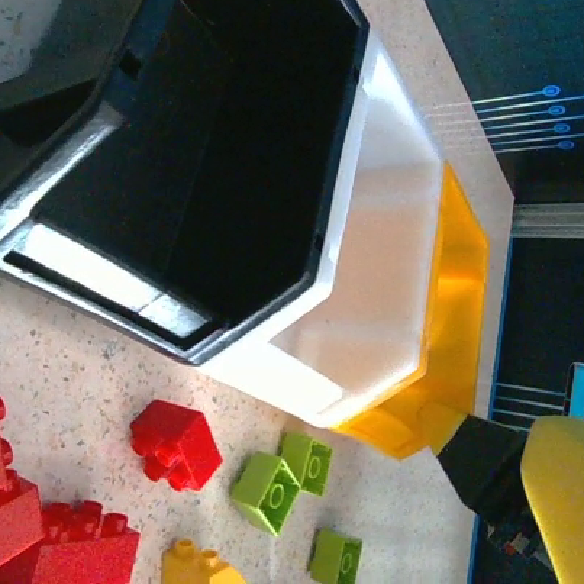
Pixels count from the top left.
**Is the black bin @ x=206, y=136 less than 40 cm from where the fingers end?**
Yes.

